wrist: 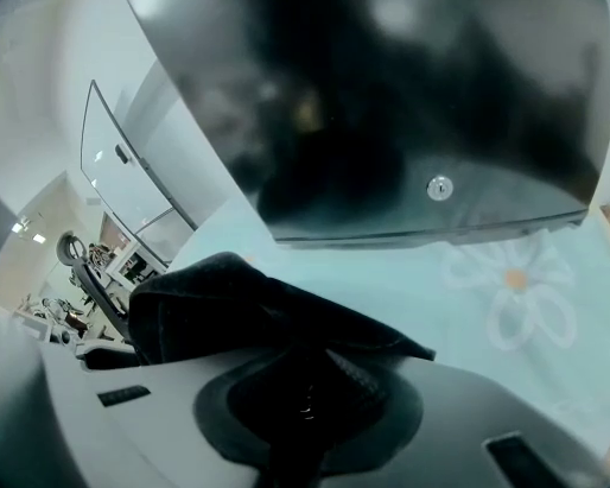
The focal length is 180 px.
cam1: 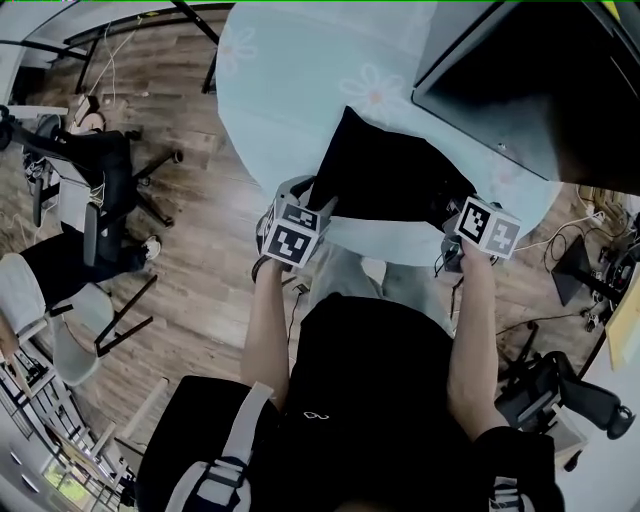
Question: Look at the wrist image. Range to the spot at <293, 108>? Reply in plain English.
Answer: The spot at <293, 108> is at a depth of 4.6 inches.

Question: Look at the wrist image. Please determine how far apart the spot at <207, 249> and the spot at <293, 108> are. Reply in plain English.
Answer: The actual distance between the spot at <207, 249> and the spot at <293, 108> is close to 16.6 inches.

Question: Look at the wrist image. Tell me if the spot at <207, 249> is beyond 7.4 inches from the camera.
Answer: Yes

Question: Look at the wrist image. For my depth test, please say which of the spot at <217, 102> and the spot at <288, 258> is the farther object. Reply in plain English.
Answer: Of the pair the spot at <217, 102> and the spot at <288, 258>, the one farther out is the spot at <288, 258>.

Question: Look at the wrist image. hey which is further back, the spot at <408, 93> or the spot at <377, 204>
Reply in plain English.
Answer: Of the spot at <408, 93> and the spot at <377, 204>, the one sitting further away is the spot at <377, 204>.

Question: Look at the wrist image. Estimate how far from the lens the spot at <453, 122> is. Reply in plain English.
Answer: Measured from the camera, the spot at <453, 122> is 3.3 inches away.

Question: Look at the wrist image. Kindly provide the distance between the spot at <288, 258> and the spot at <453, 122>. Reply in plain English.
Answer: The distance of the spot at <288, 258> from the spot at <453, 122> is about 9.5 inches.

